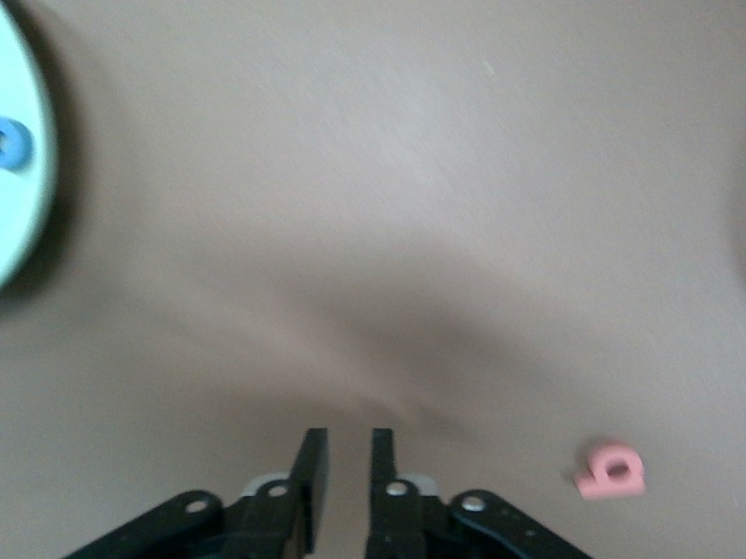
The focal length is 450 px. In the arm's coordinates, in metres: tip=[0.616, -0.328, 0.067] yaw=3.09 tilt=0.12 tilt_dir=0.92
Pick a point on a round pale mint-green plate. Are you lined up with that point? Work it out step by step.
Round pale mint-green plate: pixel (27, 186)
Spot straight below the gripper: (367, 375)
Gap right in the image ≈ -0.167 m
Gap up in the image ≈ 0.101 m
Image right, in the arm's axes = (cos(yaw), sin(yaw)) = (cos(3.09), sin(3.09)) = (-0.999, 0.052)
Image up, in the arm's axes = (-sin(yaw), cos(yaw)) = (-0.052, -0.999)
Move = gap right × image right + gap up × image up = -0.167 × (-0.999, 0.052) + 0.101 × (-0.052, -0.999) = (0.162, -0.110) m
Target = tip + move = (0.616, -0.328) + (0.162, -0.110) = (0.778, -0.438) m
Distance to move = √(0.162² + (-0.110)²) = 0.196 m
Lined up (within 0.02 m)? 0.196 ≥ 0.02, so no
